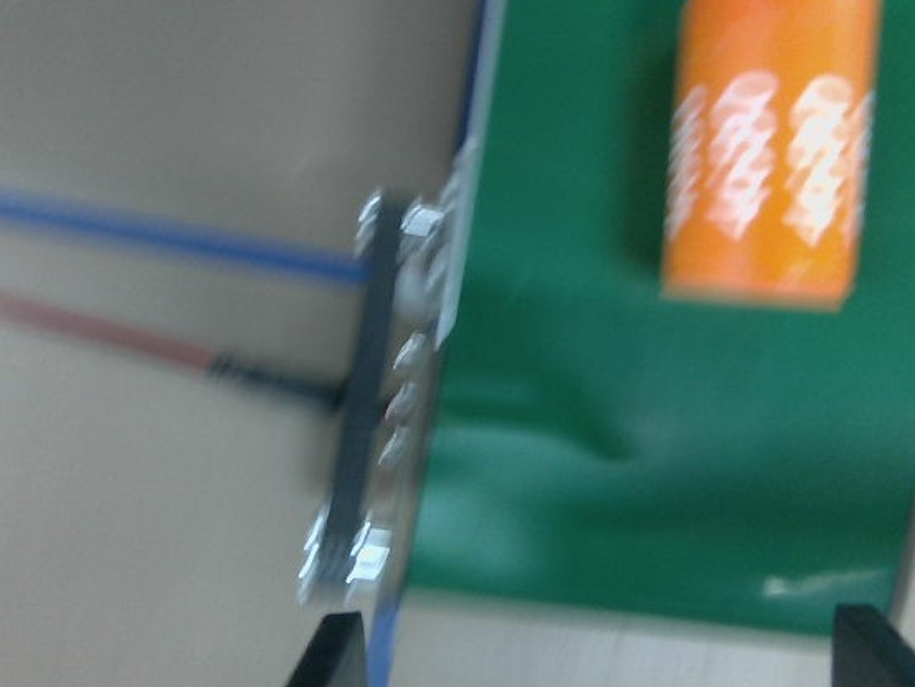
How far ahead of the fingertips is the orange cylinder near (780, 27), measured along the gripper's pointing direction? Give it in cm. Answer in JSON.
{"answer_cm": 5.6}
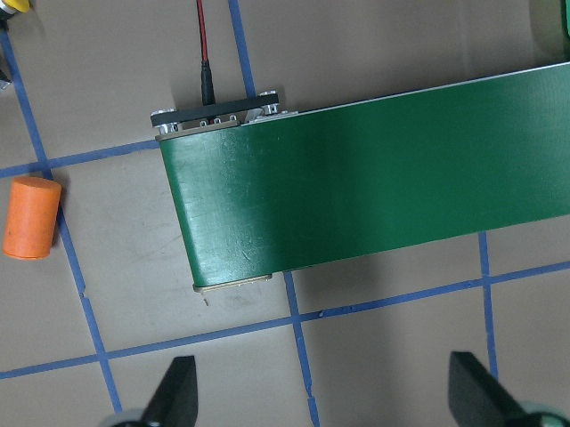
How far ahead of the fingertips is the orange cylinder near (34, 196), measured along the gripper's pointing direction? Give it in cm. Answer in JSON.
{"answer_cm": 26.3}
